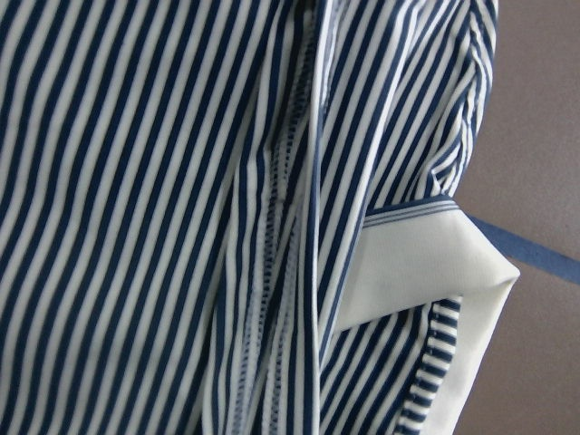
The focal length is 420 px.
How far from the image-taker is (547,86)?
0.583ft

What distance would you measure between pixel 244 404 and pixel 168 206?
0.072 m

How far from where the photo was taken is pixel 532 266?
182mm

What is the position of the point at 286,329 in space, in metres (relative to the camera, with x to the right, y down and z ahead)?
(-0.001, 0.038, 0.141)

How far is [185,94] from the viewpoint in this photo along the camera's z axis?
0.137 meters

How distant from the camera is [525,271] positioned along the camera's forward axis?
0.181 m

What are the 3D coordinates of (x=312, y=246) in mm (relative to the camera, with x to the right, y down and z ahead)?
(7, 10, 136)

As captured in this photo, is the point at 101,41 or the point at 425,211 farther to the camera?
the point at 425,211

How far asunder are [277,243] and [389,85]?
0.220 feet

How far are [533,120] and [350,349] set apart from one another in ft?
0.402

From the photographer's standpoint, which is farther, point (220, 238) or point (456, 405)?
point (456, 405)

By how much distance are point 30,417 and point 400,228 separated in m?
0.138

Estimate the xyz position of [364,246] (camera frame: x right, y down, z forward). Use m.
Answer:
(0.027, 0.011, 0.153)

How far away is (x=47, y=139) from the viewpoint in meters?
0.128

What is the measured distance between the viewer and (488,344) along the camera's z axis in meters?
0.179

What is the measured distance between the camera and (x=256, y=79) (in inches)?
5.55

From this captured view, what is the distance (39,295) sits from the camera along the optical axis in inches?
5.12

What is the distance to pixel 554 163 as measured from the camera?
18.1 centimetres

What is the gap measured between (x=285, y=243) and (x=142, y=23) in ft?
0.274

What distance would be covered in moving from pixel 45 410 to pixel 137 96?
0.344 feet
